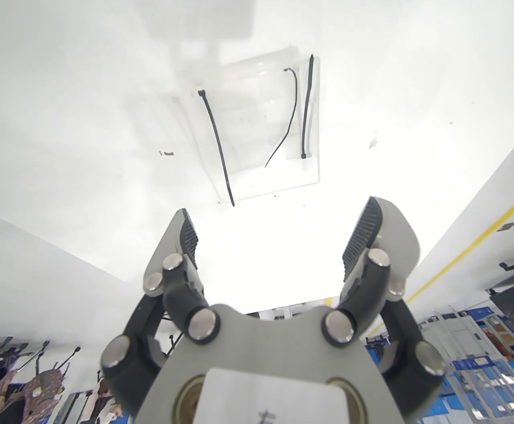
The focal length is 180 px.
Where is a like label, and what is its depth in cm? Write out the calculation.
Position in the image: (265, 396)
Opposite edges: (200, 396), (345, 396)
Size in the image = 345 - 200 = 145 px
Actual size ~ 3.6 cm
Depth = focal length * actual size / size in the image = 180 * 3.6 / 145 = 4.5 cm
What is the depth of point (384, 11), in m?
0.120
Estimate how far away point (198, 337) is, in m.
0.053
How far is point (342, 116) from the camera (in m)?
0.164
